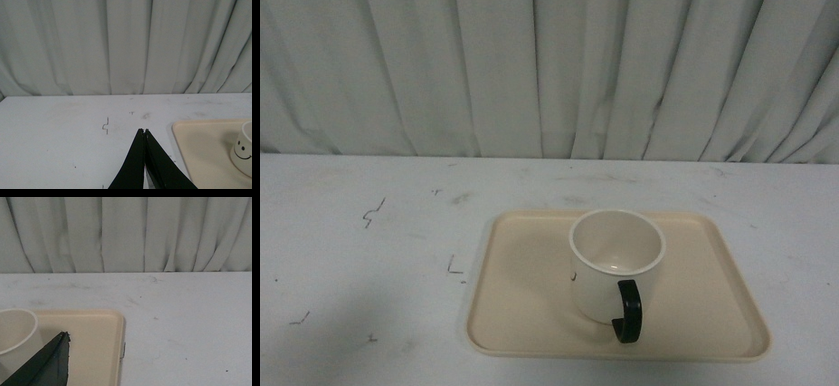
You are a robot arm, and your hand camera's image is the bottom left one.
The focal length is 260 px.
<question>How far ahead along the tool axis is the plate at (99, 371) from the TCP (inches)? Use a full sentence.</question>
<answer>Projected onto the approach axis, the distance from the fingertips to the plate at (99, 371) comes to 7.7 in.</answer>
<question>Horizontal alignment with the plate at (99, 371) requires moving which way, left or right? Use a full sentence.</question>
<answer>To line up with the plate at (99, 371), the gripper must shift left.</answer>
